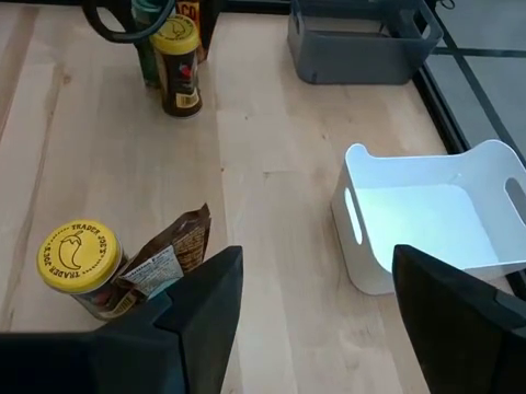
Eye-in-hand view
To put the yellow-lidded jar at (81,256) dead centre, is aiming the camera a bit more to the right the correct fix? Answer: no
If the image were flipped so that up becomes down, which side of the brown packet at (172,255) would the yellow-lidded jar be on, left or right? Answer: left
